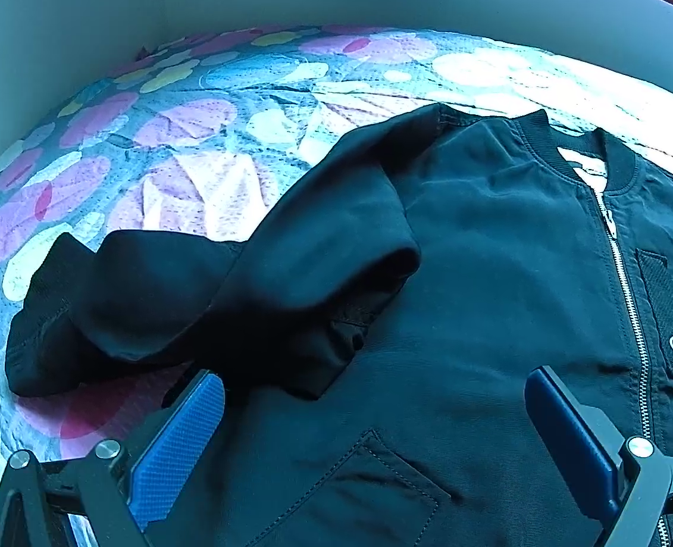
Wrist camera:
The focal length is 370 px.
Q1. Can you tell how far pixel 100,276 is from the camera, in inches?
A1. 5.3

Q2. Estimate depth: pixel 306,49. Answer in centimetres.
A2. 54.7

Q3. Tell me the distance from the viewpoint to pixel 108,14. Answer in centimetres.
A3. 68.5

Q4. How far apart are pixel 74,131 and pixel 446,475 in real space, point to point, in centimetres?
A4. 68.4

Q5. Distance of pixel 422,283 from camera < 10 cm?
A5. Nope

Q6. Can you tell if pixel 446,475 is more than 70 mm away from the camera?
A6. Yep

